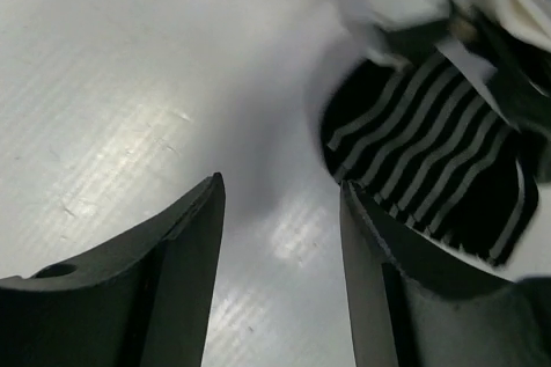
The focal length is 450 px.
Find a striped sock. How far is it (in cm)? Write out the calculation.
Location: (427, 149)
Edge pixels: (340, 87), (534, 212)
Apparent span = √((534 − 340)² + (212 − 87)²) = 231 px
Physical span ≈ 12.1 cm
Distance from the camera = focal length × physical span / apparent span = 450 × 12.1 / 231 = 23.6 cm
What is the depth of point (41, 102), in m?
0.212
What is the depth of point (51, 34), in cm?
21.2
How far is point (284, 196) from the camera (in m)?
0.235
